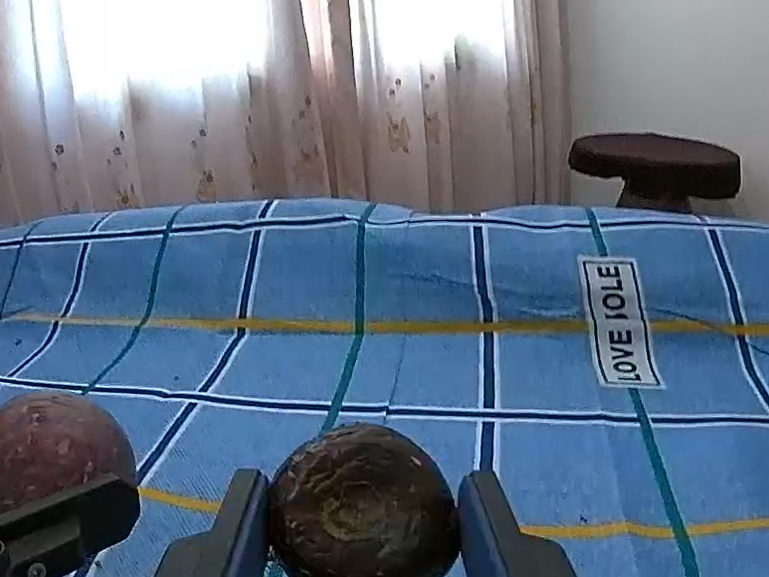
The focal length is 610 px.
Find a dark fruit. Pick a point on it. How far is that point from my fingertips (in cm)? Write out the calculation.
Where the fingertips would meet: at (365, 497), depth ≈ 12.9 cm
Dark fruit: at (361, 507), depth ≈ 11.2 cm
Forward = object depth - fingertip depth = 11.2 - 12.9 = -1.7 cm
Right of the fingertips ≈ -0.1 cm
Down from the fingertips ≈ -0.3 cm
Distance = sqrt(forward^2 + right^2 + down^2) = sqrt((-1.7)^2 + (-0.1)^2 + (-0.3)^2) = 1.7 cm
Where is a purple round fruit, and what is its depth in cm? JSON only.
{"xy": [41, 445], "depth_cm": 13.6}
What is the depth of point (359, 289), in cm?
37.9
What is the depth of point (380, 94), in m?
1.620
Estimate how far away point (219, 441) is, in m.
0.284
